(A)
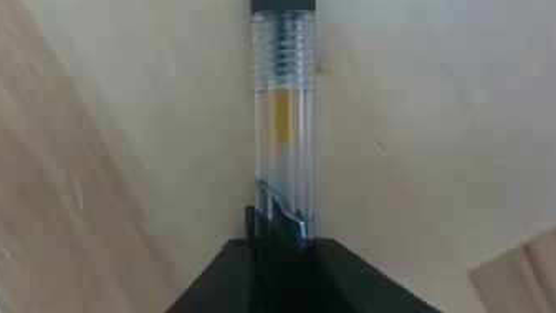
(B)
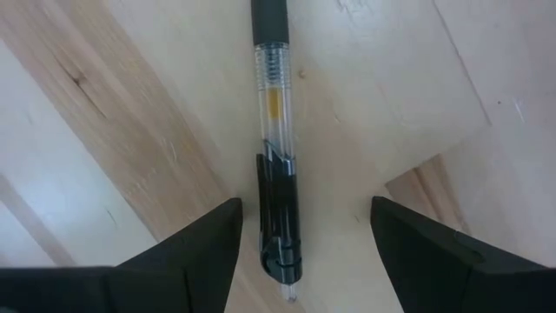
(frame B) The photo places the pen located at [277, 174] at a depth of 9.7 cm.
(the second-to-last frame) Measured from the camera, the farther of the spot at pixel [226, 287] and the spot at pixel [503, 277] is the spot at pixel [503, 277].
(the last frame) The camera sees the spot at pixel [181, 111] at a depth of 10.0 cm.
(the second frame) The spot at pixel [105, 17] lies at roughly 9.5 cm from the camera.
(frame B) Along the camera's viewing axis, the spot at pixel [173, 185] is 10.6 cm out.
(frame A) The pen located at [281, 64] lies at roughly 9.7 cm from the camera.
